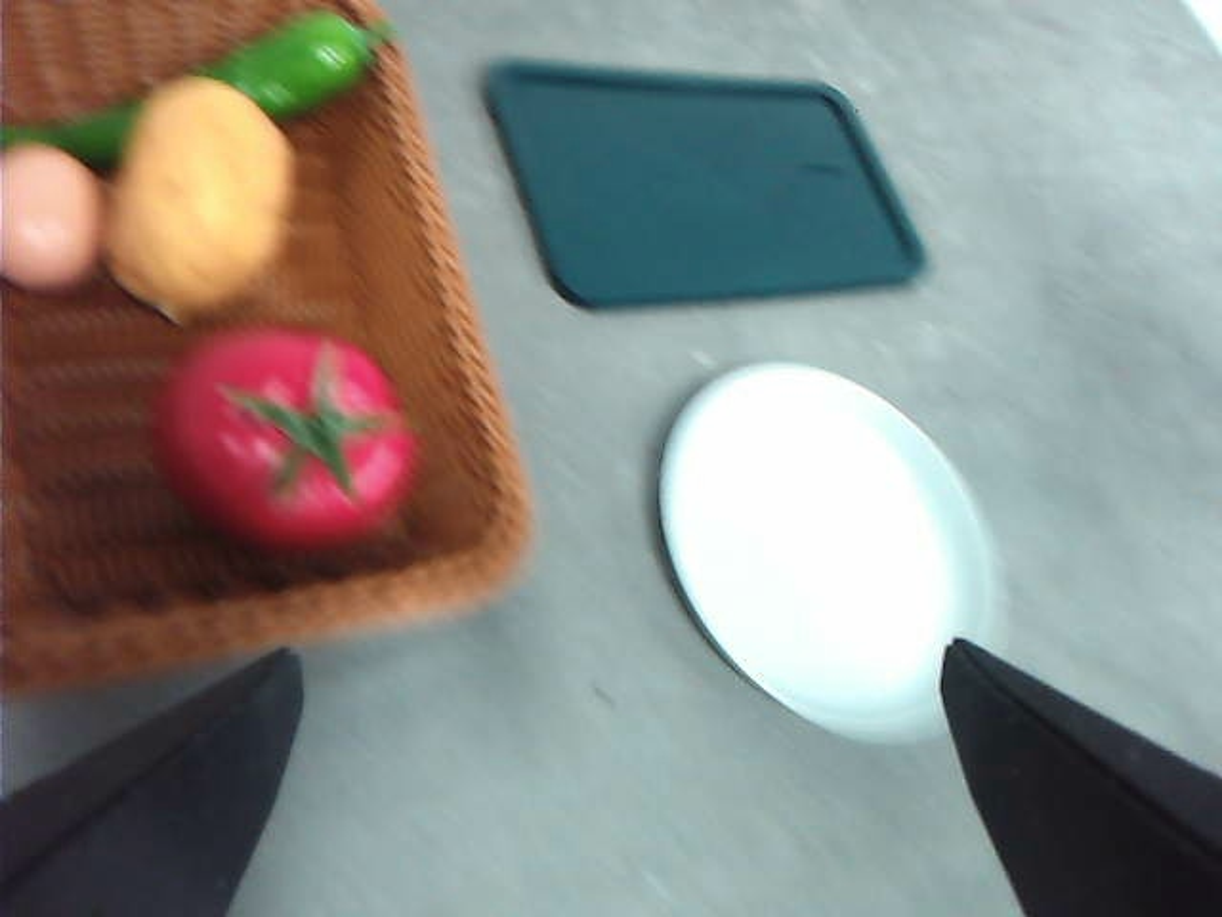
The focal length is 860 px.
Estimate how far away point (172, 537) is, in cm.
32.3
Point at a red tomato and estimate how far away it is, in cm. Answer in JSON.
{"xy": [289, 436], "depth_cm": 28.4}
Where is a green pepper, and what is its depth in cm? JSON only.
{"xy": [289, 62], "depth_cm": 37.3}
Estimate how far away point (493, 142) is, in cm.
47.9
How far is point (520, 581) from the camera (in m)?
0.375
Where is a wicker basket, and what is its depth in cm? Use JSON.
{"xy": [459, 363], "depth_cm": 33.9}
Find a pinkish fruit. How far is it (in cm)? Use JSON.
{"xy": [41, 213], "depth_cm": 31.5}
